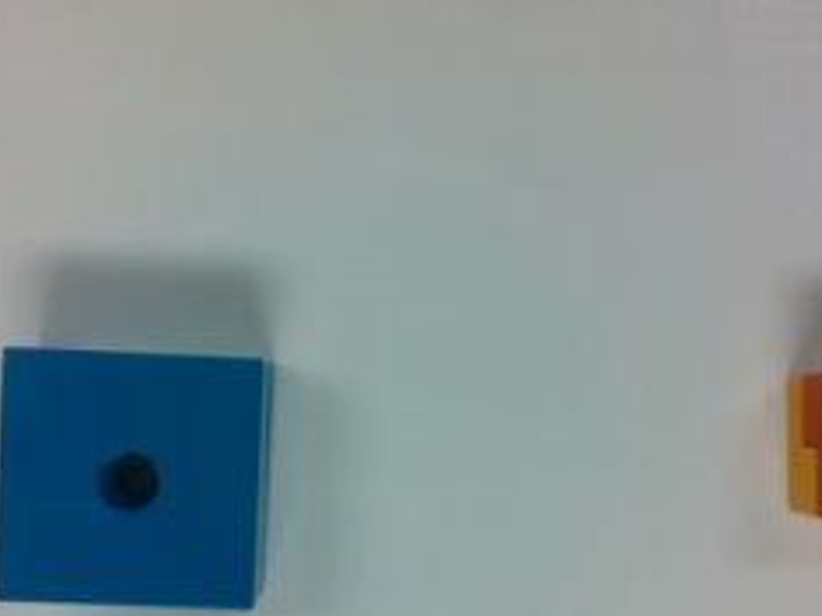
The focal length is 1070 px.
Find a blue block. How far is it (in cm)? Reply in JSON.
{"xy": [131, 488], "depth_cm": 31.0}
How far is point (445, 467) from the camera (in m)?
0.320
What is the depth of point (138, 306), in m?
0.319
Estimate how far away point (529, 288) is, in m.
0.318
